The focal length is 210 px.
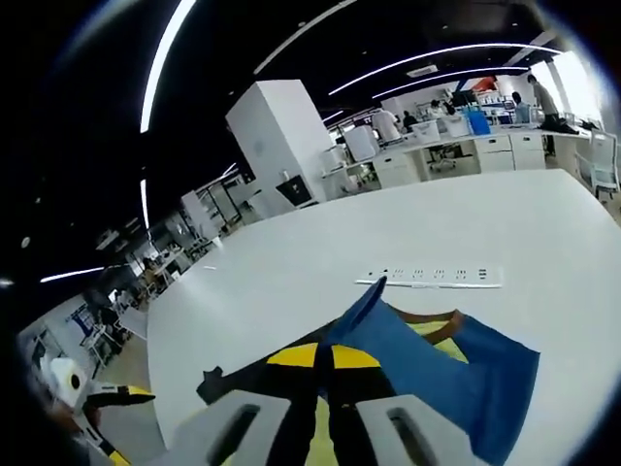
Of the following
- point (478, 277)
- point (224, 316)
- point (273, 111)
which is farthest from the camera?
point (273, 111)

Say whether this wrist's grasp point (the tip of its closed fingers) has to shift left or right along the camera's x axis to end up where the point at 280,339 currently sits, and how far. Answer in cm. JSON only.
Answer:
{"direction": "left", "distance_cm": 9.0}

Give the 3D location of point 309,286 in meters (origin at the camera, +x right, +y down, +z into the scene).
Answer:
(-0.028, 0.091, 0.498)

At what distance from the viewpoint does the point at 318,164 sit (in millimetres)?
2772

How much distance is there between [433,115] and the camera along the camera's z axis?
12.855 ft

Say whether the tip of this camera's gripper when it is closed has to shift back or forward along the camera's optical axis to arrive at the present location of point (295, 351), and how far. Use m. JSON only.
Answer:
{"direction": "back", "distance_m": 0.034}

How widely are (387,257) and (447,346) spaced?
0.268 metres

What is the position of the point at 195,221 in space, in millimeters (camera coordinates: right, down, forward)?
(-3587, -807, 5063)

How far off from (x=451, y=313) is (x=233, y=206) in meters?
6.477

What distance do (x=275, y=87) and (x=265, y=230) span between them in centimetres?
248.3

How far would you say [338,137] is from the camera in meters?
5.382

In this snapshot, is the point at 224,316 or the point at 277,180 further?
the point at 277,180

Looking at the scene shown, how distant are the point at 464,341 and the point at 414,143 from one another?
238.0cm

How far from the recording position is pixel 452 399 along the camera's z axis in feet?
0.433

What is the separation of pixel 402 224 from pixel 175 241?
244.93 inches

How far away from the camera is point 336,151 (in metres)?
2.309

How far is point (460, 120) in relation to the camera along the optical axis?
1358mm

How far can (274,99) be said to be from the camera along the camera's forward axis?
2252 millimetres

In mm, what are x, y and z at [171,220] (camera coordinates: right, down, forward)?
(-4393, -857, 4828)

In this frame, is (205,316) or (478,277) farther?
(205,316)

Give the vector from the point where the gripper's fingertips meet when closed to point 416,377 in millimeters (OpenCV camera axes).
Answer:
(73, 56, 13)

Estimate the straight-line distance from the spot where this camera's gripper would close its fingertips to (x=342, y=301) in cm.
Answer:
27.7

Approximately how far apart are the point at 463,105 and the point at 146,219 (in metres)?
9.014

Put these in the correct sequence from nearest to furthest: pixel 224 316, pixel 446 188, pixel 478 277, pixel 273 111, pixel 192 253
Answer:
pixel 478 277
pixel 224 316
pixel 446 188
pixel 273 111
pixel 192 253

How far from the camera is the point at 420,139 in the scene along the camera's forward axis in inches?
66.03

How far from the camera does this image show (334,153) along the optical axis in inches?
90.86

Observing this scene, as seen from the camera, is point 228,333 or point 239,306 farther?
point 239,306
